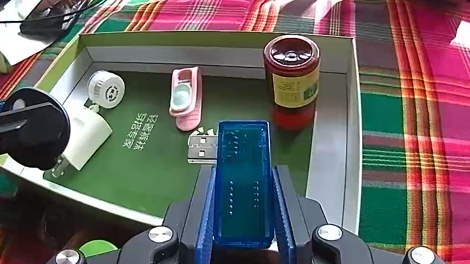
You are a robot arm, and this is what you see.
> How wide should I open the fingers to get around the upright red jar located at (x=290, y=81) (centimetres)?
Somewhere near 2.8 centimetres.
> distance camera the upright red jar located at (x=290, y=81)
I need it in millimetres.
It's roughly 163 millimetres from the lens.
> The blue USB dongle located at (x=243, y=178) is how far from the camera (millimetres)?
120 millimetres from the camera.
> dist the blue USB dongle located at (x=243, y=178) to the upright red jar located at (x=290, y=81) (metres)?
~0.065 metres
